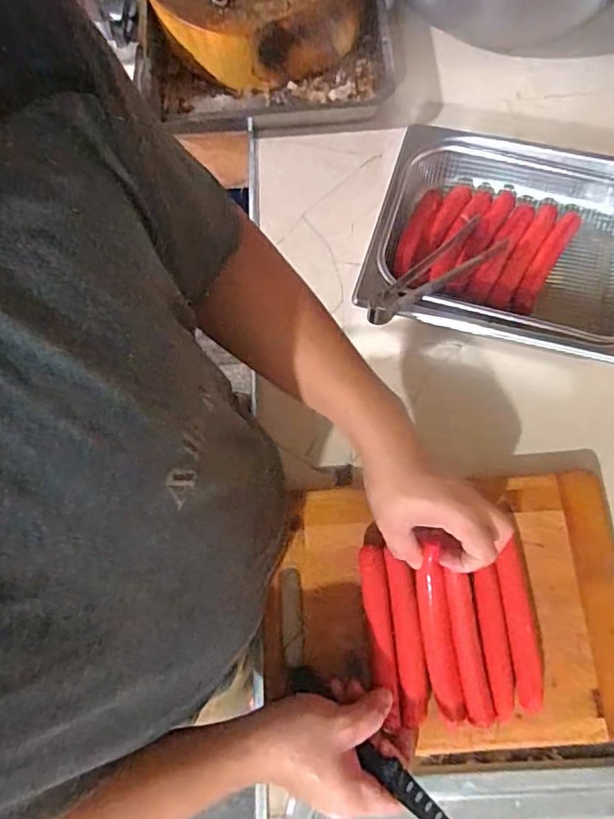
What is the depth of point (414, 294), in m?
0.593
